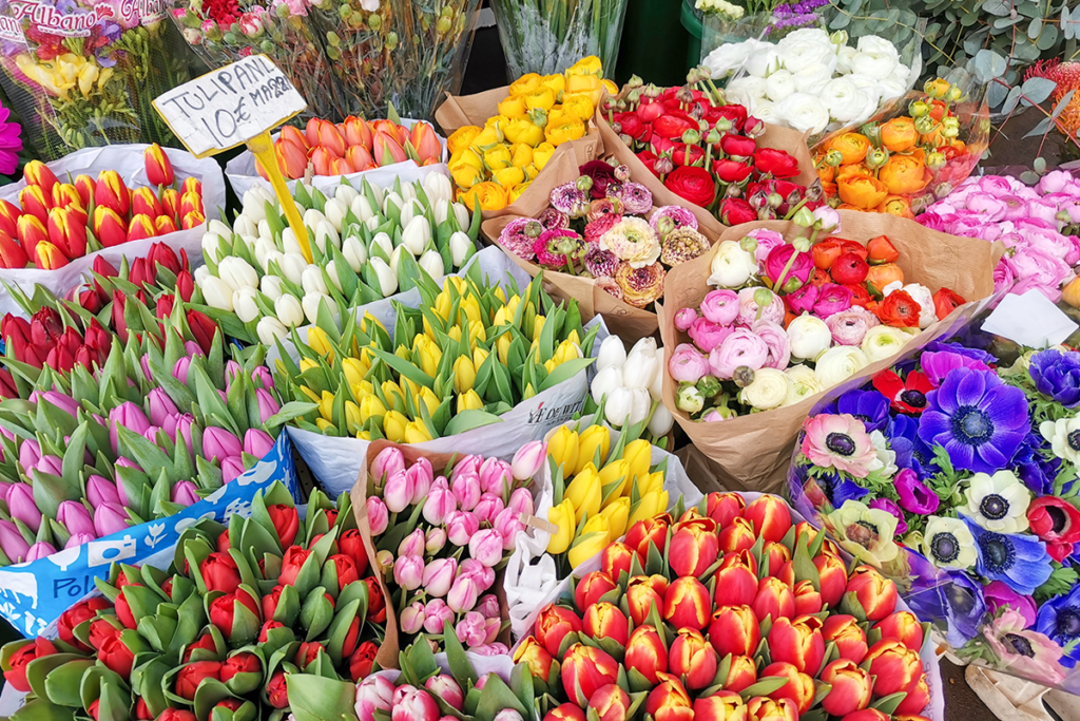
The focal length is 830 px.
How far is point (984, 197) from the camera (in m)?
1.11
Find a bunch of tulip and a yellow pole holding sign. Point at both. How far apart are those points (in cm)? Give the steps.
Bunch of tulip: at (435, 362), depth ≈ 85.8 cm
Yellow pole holding sign: at (280, 188), depth ≈ 93.4 cm
Difference in the image plane ≈ 27.0 cm
Depth difference = 93.4 - 85.8 = 7.6 cm
Total distance = √(difference in the image plane² + depth difference²) = √(27.0² + 7.6²) = 28.0 cm
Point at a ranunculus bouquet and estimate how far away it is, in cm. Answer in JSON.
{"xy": [795, 319], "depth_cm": 87.4}
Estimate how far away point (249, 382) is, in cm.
82.6
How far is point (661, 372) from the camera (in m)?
0.87
